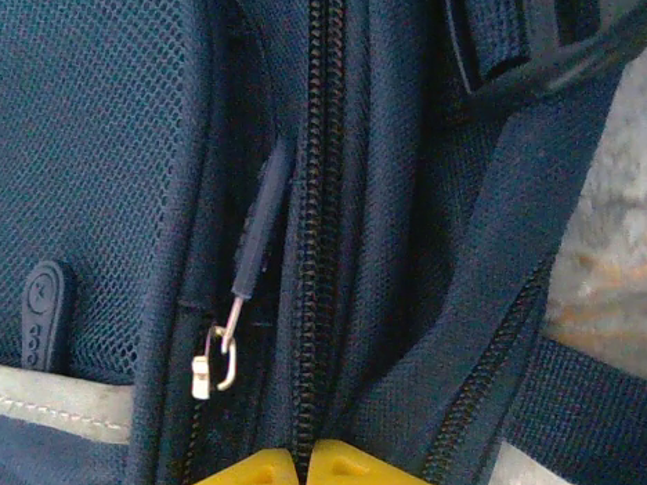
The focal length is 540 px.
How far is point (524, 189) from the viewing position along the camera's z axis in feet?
0.296

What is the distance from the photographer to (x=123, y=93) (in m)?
0.112

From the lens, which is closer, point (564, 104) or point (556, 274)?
point (564, 104)

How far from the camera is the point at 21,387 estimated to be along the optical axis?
12.0cm

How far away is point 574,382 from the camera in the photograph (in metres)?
0.104

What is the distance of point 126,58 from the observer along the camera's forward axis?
0.111 m

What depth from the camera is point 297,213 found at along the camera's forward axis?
0.093 m

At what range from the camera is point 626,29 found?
0.250 feet

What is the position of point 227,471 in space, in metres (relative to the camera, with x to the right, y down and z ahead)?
(-0.014, 0.034, 0.078)

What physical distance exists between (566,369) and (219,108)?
0.272 ft

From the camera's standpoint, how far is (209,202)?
100mm

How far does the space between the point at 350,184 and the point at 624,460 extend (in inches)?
2.80

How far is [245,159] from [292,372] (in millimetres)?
42

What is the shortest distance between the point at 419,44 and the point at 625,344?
0.068 metres

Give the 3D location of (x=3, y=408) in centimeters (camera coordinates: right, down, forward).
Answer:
(-7.7, 4.0, 12.3)

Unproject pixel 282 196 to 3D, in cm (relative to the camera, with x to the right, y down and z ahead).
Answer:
(-0.7, -0.8, 9.7)

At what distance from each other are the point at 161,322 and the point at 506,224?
0.204ft

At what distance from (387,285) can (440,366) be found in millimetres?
17

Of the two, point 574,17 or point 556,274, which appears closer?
point 574,17

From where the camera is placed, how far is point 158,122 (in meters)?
0.106

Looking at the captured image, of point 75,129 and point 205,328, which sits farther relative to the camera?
point 75,129
